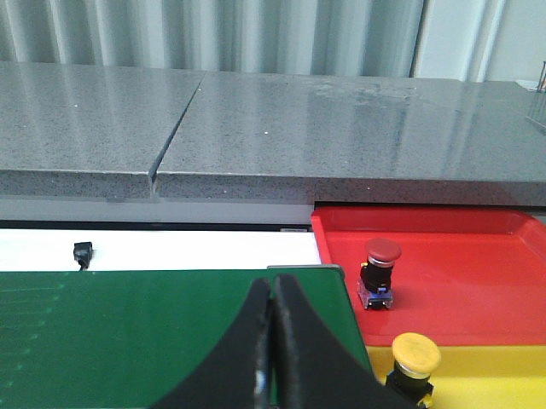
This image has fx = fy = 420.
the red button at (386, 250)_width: 4cm
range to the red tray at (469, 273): 54cm
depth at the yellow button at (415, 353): 33cm
